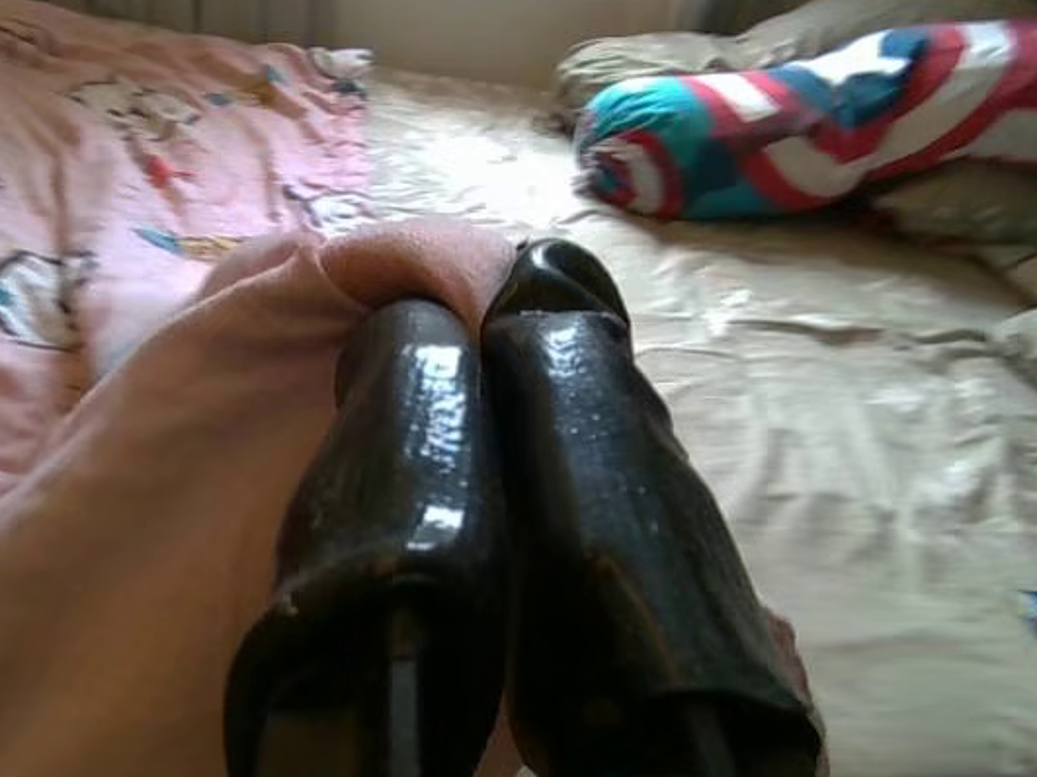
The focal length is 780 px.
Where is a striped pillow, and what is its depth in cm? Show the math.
Position in the image: (807, 114)
Edge pixels: (822, 55), (843, 196)
Apparent size = sqrt((843 - 822)**2 + (196 - 55)**2) = 143 px
Physical size ~ 21.2 cm
Distance from the camera = focal length * physical size / apparent size = 780 * 21.2 / 143 = 115.6 cm
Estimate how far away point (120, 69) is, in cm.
113.7
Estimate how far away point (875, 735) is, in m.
0.515
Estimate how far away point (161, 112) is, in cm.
104.5
